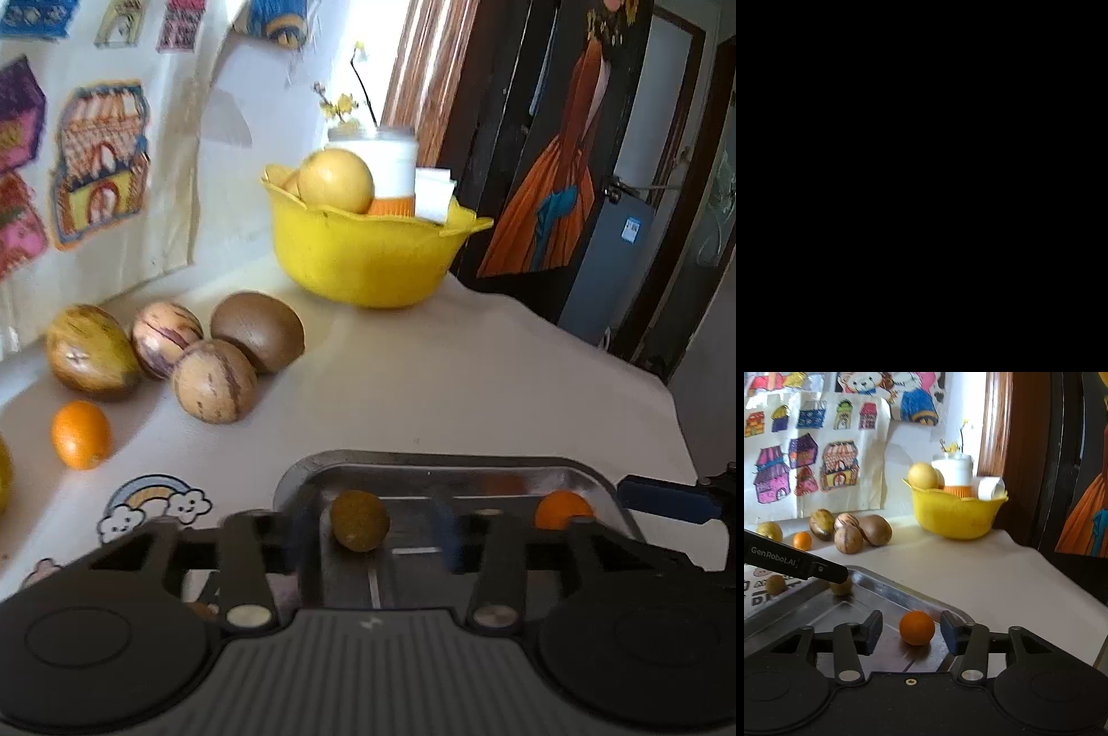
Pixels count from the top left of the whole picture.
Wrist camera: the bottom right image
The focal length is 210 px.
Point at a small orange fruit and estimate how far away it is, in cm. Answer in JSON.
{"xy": [917, 627], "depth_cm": 17.7}
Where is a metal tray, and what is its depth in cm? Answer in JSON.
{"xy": [881, 593], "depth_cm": 24.9}
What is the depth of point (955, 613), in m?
0.21
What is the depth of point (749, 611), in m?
0.19
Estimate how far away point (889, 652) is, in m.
0.18
